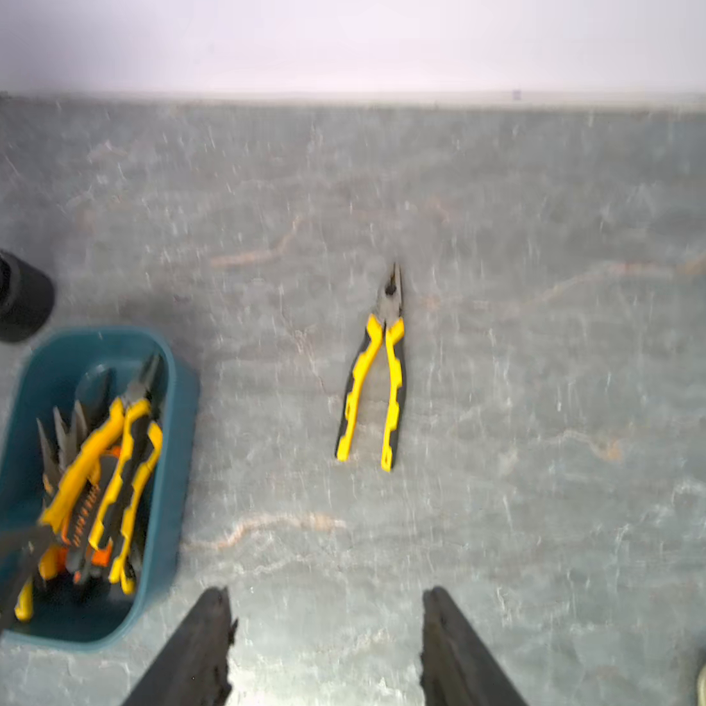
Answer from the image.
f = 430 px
- required lateral move for the dark teal storage box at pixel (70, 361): Left.
- fingers to the dark teal storage box forward along the gripper's pointing direction: 319 mm.
